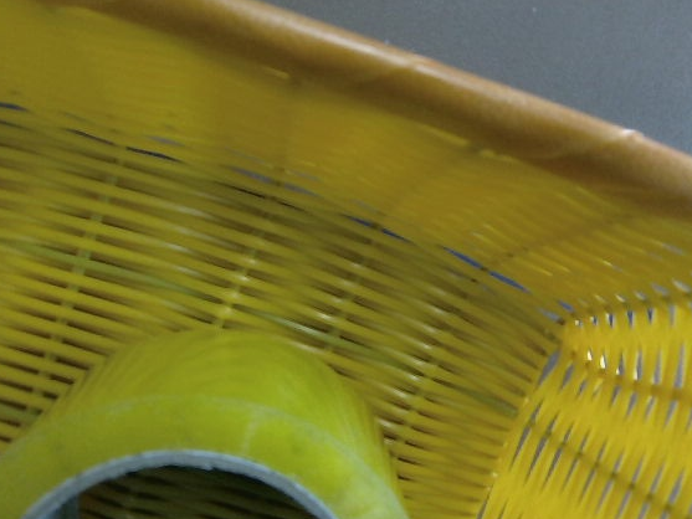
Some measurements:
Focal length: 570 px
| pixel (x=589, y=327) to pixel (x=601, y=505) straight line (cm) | 4.7 |
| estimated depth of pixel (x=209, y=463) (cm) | 11.4 |
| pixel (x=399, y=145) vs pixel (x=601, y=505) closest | pixel (x=399, y=145) |
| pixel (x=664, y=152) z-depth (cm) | 11.0 |
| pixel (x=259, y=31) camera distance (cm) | 10.0 |
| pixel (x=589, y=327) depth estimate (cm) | 16.3 |
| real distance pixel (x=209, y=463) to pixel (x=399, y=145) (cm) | 7.6 |
